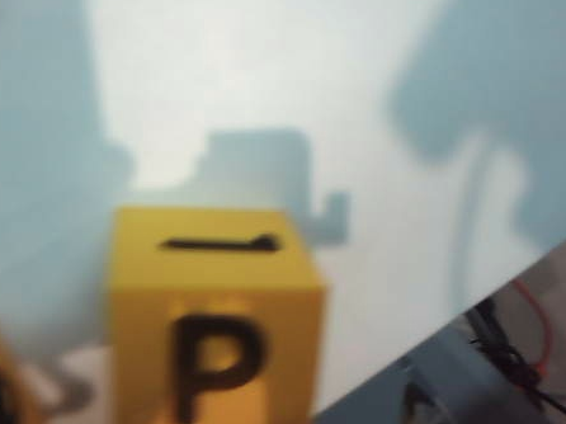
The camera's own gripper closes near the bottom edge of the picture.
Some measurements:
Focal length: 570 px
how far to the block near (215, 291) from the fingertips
Around 3.6 cm
